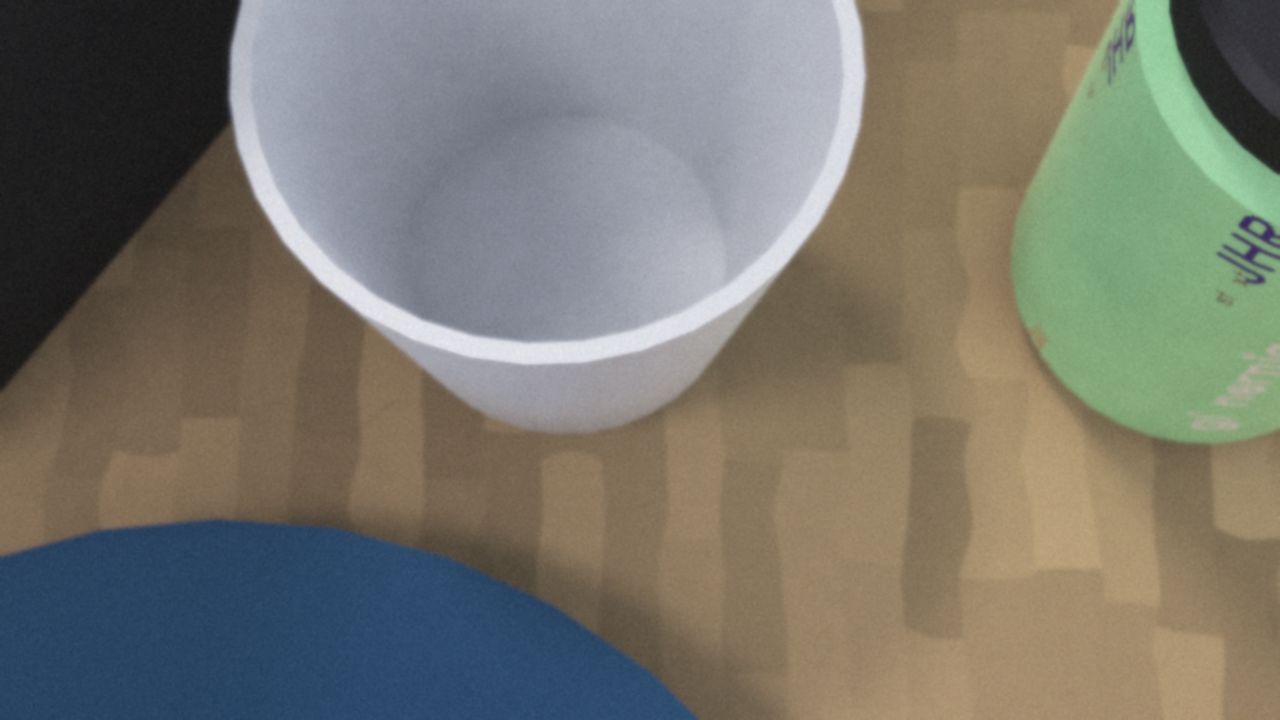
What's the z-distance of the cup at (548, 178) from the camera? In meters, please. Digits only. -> 0.356
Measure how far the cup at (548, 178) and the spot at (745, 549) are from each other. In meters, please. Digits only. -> 0.078
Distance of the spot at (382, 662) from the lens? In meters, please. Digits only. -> 0.317
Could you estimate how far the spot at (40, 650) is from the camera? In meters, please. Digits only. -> 0.316
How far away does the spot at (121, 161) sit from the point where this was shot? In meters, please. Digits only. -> 0.336
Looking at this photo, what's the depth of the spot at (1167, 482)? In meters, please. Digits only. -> 0.343
